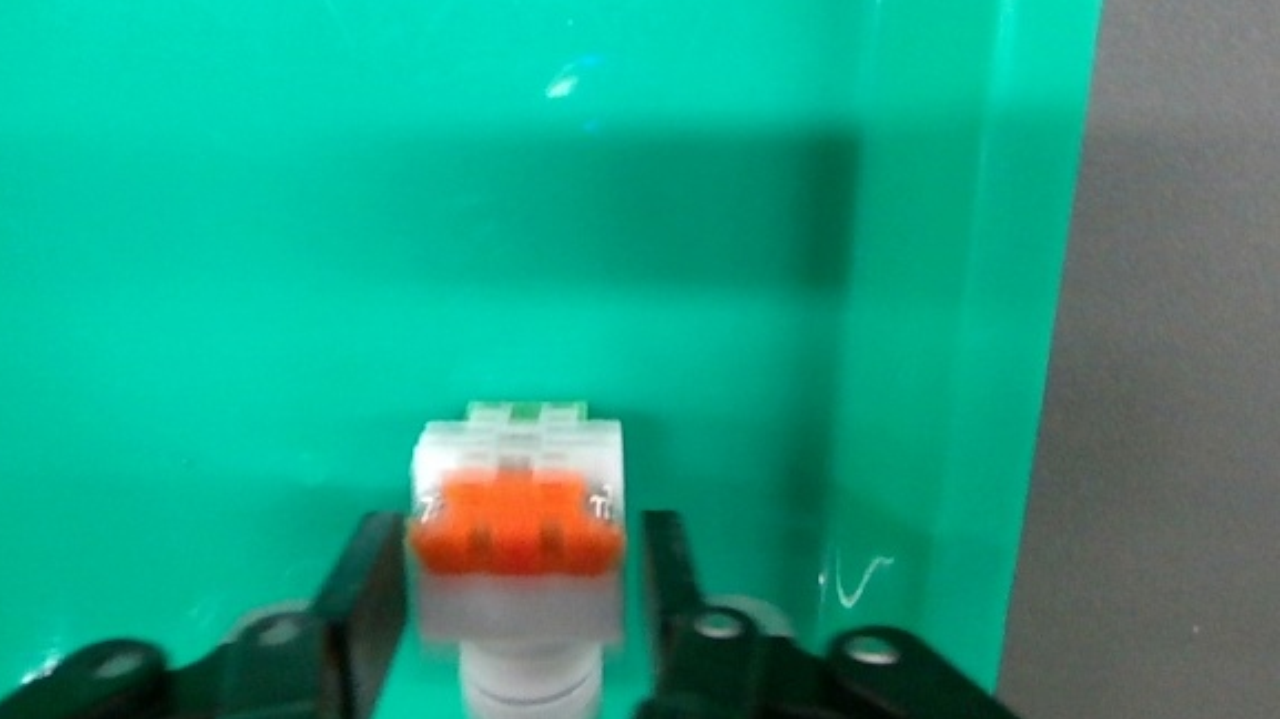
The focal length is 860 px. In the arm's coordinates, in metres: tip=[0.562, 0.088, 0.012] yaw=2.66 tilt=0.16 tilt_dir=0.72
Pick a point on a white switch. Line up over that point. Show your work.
White switch: at (520, 542)
Where the gripper would land: (522, 596)
Error right in the image: about 0.002 m
Error up in the image: about 0.020 m
Image right, in the arm's axes = (cos(yaw), sin(yaw)) = (cos(2.66), sin(2.66)) = (-0.886, 0.463)
Image up, in the arm's axes = (-sin(yaw), cos(yaw)) = (-0.463, -0.886)
Move = error right * image right + error up * image up = 0.002 * (-0.886, 0.463) + 0.020 * (-0.463, -0.886) = (-0.011, -0.017) m
Goal = tip + move = (0.562, 0.088) + (-0.011, -0.017) = (0.551, 0.071) m
Length of the move = sqrt((-0.011)^2 + (-0.017)^2) = 0.02025 m
Already lined up (within 0.02 m)? 0.02025 >= 0.02, so no
